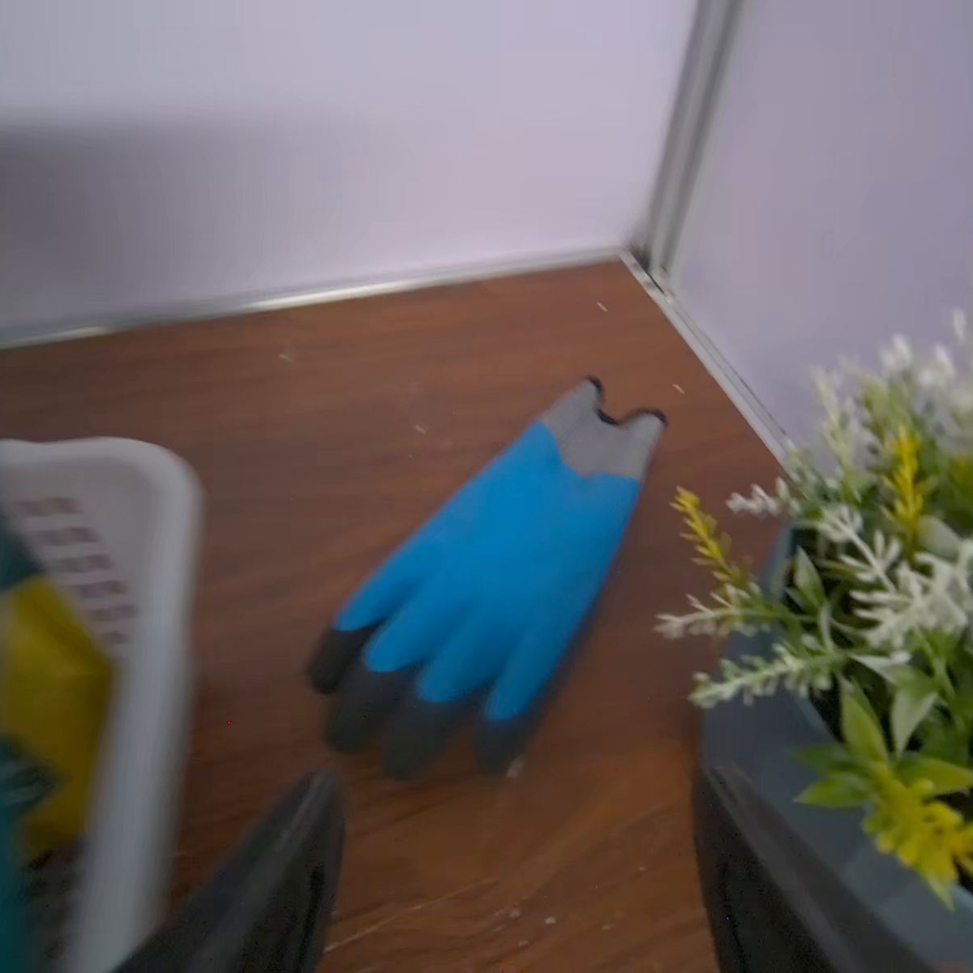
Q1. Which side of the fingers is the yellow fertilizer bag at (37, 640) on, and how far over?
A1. Left: 15.0 centimeters

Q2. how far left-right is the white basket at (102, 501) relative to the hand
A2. Left: 15.3 centimeters

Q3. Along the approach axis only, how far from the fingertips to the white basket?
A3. 12.8 centimeters

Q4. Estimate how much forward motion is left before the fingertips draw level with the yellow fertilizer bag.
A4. 7.7 centimeters

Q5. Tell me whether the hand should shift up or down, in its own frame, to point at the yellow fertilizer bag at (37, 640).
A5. Down

